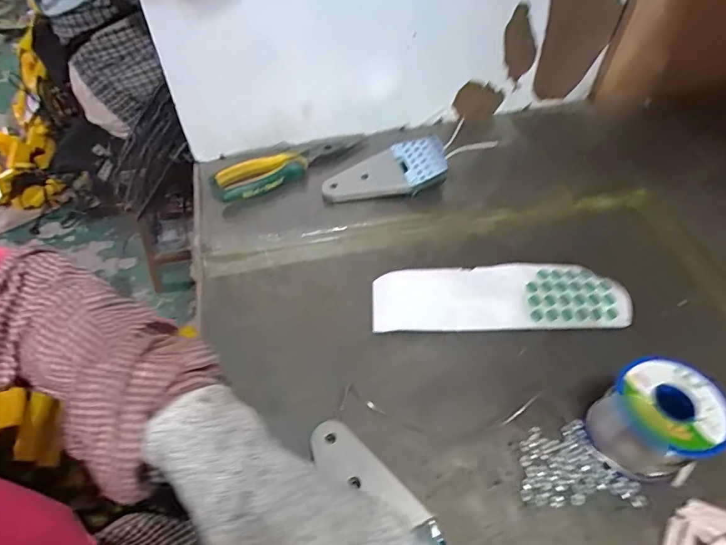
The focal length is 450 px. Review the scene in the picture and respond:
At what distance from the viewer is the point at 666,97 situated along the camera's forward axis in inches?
24.21

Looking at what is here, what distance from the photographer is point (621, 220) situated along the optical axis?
1.602ft

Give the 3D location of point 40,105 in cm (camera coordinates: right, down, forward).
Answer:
(-116.9, -60.5, 155.2)

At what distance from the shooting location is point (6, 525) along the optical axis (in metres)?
0.255

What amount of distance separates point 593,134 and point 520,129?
10.2 centimetres

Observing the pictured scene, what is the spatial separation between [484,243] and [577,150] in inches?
11.69

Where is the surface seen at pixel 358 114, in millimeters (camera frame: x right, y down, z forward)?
(-9, -255, 730)

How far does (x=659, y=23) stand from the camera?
0.556 m

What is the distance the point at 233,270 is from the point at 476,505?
11.39 inches

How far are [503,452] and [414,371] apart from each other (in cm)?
8.8

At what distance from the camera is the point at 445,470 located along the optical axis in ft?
1.092

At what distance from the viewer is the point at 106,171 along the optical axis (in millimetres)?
1033

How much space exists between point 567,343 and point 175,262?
3.984 feet

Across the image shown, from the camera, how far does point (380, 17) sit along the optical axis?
0.591m

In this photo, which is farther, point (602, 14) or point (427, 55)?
point (427, 55)

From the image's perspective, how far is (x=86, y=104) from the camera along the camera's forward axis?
0.976 meters

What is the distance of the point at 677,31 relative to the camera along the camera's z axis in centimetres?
56.2

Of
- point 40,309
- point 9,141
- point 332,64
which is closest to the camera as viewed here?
point 40,309

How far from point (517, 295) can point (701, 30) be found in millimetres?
427

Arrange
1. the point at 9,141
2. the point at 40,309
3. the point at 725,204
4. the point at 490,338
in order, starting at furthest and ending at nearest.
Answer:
the point at 9,141
the point at 725,204
the point at 490,338
the point at 40,309

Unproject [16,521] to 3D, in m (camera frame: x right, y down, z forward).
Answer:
(-0.213, 0.153, 0.262)

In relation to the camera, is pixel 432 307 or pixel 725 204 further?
pixel 725 204
